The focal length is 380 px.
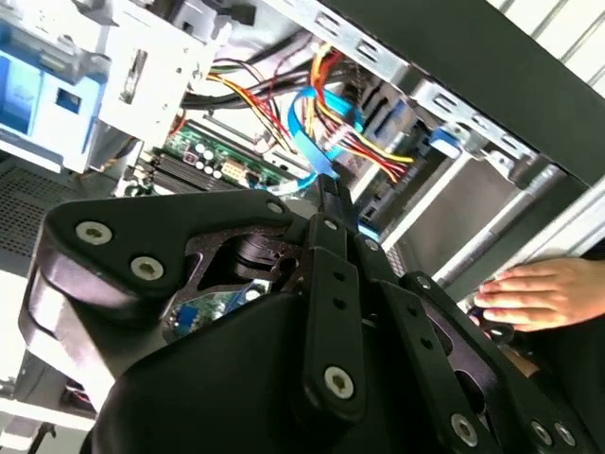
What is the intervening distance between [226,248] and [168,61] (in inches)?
4.58

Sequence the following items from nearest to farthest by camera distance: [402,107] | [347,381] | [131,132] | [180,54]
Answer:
[347,381]
[180,54]
[131,132]
[402,107]

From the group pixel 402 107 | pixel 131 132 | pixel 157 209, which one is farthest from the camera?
pixel 402 107

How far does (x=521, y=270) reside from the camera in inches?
18.08

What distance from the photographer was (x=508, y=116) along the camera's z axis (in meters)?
0.19

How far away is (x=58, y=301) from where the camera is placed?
0.07m

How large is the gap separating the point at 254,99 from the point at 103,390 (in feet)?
0.80

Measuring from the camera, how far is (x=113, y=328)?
0.07 metres

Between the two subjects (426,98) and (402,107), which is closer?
(426,98)

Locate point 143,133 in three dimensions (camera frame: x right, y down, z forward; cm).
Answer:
(-8.4, -4.9, 19.8)

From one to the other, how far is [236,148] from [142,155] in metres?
0.09

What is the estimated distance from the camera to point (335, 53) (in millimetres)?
217

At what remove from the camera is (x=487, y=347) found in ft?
0.34

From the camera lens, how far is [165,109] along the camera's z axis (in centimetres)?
19.1

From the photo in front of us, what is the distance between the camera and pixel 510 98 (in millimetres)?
183

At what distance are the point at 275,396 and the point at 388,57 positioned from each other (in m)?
0.16

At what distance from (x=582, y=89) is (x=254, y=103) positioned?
198mm

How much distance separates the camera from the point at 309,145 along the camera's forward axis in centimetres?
18.0

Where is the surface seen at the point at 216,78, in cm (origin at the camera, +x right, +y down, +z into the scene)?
(-6.4, -11.1, 28.2)

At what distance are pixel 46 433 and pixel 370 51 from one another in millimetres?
1449

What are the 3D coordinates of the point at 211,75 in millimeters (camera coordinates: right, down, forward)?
(-69, -114, 284)

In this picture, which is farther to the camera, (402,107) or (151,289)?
(402,107)

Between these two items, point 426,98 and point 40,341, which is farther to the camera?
point 426,98
